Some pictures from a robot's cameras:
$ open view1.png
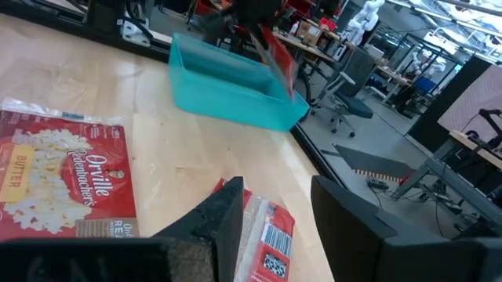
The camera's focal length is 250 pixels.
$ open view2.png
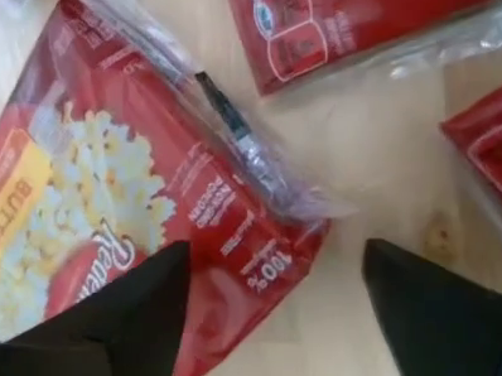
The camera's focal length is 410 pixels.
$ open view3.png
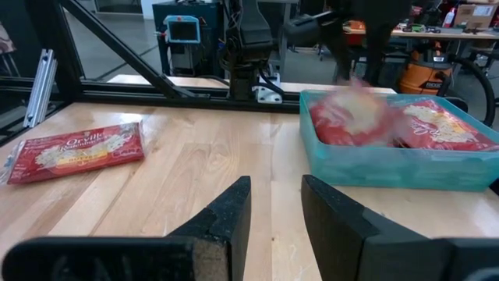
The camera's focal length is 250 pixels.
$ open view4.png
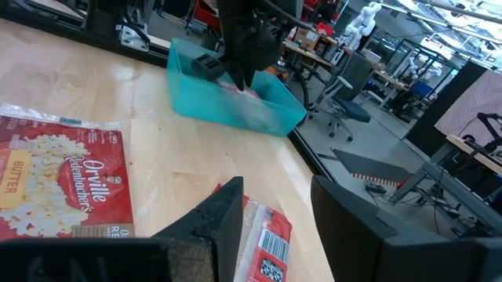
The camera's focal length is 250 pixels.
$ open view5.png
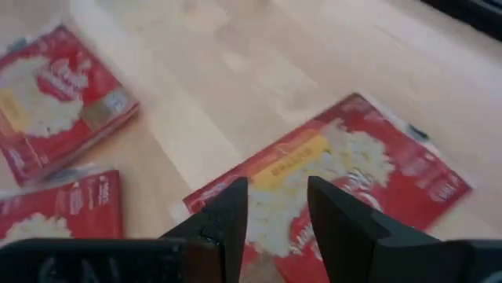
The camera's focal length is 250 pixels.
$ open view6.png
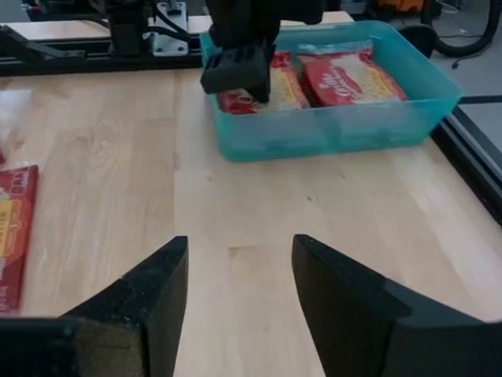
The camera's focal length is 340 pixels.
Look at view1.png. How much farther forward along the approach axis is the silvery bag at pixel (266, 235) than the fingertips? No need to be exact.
About 114 millimeters
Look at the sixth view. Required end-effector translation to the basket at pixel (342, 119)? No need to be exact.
Right 124 millimeters, up 3 millimeters, forward 244 millimeters
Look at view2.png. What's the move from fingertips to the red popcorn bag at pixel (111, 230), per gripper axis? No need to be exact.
Left 48 millimeters, up 6 millimeters, forward 7 millimeters
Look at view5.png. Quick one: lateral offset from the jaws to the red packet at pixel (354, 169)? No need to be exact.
Right 58 millimeters
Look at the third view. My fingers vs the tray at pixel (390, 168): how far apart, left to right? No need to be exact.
Right 164 millimeters
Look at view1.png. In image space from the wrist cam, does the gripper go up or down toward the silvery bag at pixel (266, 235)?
Down
